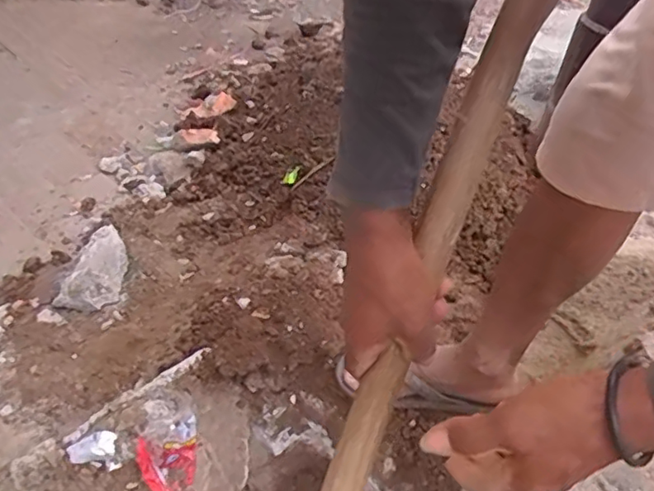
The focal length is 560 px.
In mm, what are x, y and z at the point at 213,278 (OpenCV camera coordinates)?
(-190, 56, 946)

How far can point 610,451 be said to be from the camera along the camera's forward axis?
12.32 inches

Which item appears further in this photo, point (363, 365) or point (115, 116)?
point (115, 116)

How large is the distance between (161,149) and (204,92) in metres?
0.338

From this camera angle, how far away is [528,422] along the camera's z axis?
0.319 m

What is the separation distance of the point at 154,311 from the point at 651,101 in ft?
2.407

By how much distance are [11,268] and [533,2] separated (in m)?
0.903

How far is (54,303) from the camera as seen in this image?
0.889m

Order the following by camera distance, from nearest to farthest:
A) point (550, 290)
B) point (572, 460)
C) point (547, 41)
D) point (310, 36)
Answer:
point (572, 460), point (550, 290), point (310, 36), point (547, 41)

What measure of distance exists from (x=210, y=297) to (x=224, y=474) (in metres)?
0.262

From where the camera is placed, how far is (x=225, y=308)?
862mm

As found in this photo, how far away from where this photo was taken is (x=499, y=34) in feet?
1.331

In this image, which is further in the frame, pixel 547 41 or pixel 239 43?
pixel 547 41

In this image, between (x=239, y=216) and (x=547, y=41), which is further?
(x=547, y=41)

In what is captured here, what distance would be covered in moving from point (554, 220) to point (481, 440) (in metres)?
0.358

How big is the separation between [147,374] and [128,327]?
0.124 metres

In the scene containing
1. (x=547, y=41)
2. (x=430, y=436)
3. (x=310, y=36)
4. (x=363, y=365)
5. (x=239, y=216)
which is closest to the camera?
(x=430, y=436)

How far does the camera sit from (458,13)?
374 mm

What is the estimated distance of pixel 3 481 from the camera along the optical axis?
0.692 metres

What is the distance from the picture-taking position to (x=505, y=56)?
1.318ft

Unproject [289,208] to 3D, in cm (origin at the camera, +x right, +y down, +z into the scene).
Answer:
(-6.8, -6.7, 102.1)

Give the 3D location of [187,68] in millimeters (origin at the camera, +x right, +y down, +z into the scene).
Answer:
(-412, -522, 1657)

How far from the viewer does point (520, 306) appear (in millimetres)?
670
